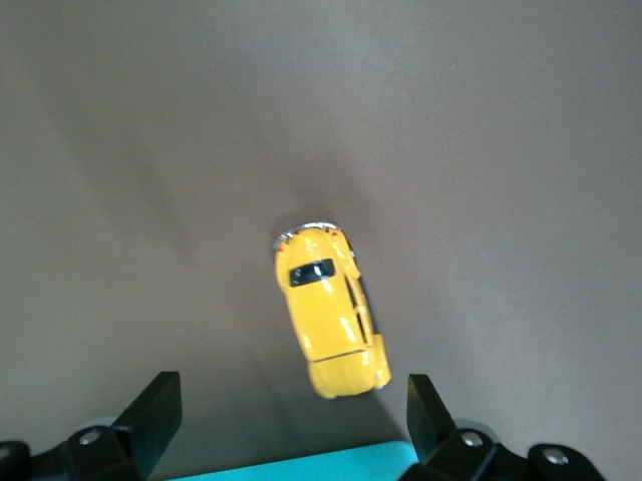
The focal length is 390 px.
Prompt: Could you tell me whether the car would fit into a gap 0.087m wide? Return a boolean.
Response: true

